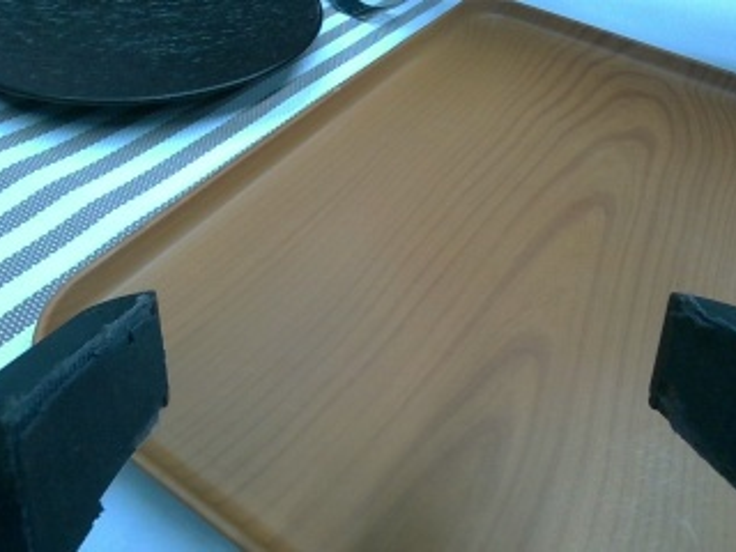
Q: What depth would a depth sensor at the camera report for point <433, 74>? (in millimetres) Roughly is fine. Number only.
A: 302
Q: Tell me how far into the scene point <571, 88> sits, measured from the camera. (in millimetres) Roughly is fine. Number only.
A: 307
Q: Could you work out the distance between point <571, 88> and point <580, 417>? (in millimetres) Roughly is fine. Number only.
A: 222
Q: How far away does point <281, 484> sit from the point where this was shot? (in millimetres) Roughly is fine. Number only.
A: 143
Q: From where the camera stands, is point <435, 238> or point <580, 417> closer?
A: point <580, 417>
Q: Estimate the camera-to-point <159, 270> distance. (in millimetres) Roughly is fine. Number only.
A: 188
